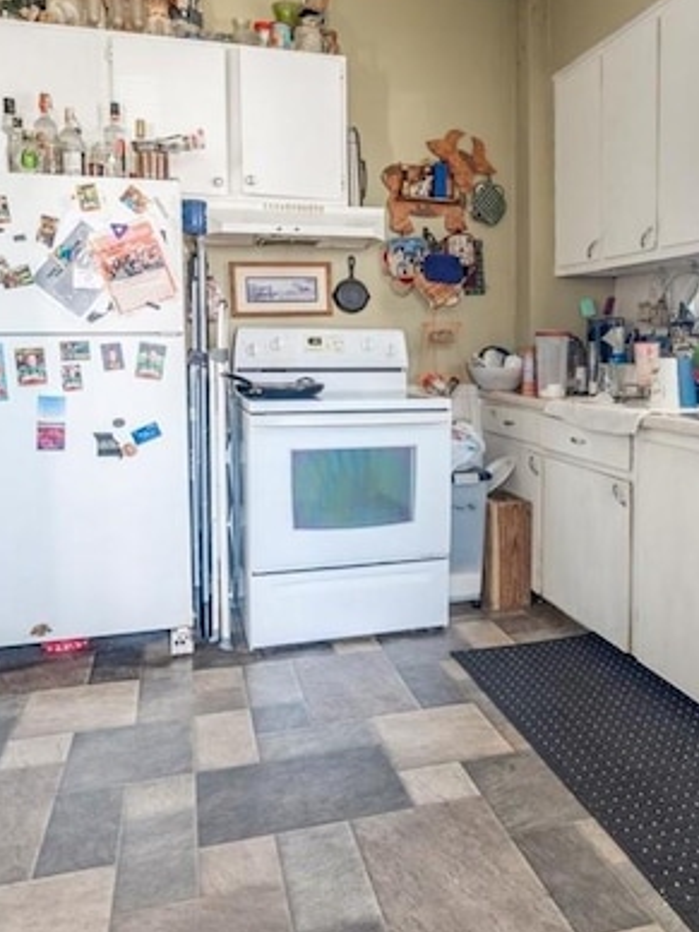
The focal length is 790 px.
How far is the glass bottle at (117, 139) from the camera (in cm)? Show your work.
Edges: (116, 101), (116, 176)
Physical size ≈ 26.0 cm
Size in the image = 176 − 101 = 75 px
Depth = focal length × physical size / size in the image = 790 × 26.0 / 75 = 273.9 cm
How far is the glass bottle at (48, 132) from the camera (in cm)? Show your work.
Edges: (43, 92), (48, 173)
Physical size ≈ 27.3 cm
Size in the image = √((48 − 43)² + (173 − 92)²) = 81 px
Depth = focal length × physical size / size in the image = 790 × 27.3 / 81 = 266.3 cm
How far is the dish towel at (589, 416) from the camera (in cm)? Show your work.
Edges: (544, 407), (641, 424)
Physical size ≈ 32.0 cm
Size in the image = √((641 − 544)² + (424 − 407)²) = 98 px
Depth = focal length × physical size / size in the image = 790 × 32.0 / 98 = 258.0 cm
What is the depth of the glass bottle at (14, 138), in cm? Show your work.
Edges: (9, 96), (19, 170)
Physical size ≈ 24.7 cm
Size in the image = √((19 − 9)² + (170 − 96)²) = 75 px
Depth = focal length × physical size / size in the image = 790 × 24.7 / 75 = 260.2 cm
